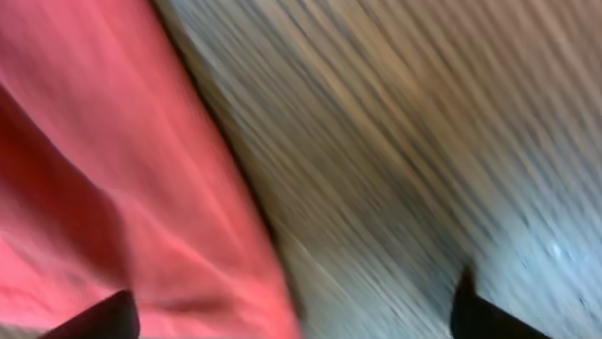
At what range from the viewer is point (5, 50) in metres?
0.084

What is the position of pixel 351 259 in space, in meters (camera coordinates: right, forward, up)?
(0.013, 0.094, -0.023)

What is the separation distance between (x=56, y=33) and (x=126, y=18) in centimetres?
1.7

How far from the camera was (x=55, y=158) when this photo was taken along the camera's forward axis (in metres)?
0.097

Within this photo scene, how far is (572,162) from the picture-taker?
76 mm

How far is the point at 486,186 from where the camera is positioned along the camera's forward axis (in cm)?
8.1

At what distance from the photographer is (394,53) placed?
0.074m

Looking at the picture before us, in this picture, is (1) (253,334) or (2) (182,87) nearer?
(2) (182,87)

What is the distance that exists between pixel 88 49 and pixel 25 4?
0.016 m

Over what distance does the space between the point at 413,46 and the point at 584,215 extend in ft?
0.175

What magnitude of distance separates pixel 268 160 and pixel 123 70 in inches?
1.47

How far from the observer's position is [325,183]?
8.7 centimetres

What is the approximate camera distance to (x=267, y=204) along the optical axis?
91 millimetres

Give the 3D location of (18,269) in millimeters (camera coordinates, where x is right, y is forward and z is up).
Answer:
(-86, 113, -31)

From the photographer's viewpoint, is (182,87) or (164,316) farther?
(164,316)

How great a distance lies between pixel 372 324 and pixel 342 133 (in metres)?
0.055

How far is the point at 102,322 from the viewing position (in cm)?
7.6

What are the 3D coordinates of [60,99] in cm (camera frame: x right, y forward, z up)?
(-5.6, 8.6, 1.6)

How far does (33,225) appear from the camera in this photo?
0.101 metres

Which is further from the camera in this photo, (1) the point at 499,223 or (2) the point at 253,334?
(2) the point at 253,334
